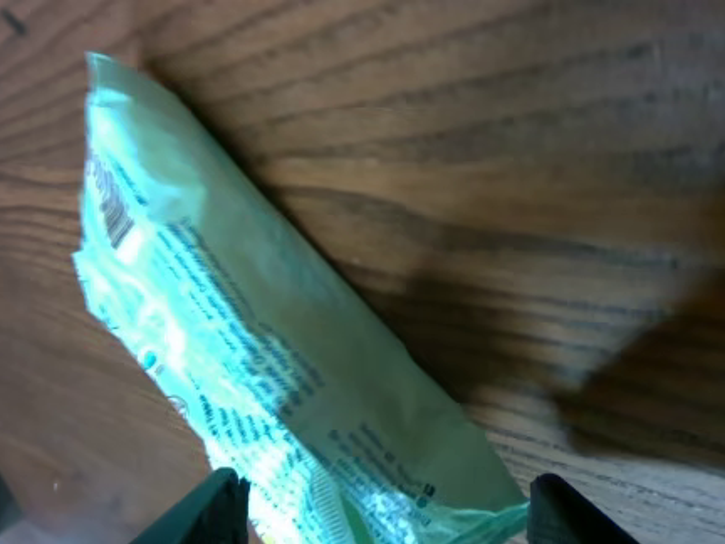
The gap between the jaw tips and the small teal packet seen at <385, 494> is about 4 millimetres.
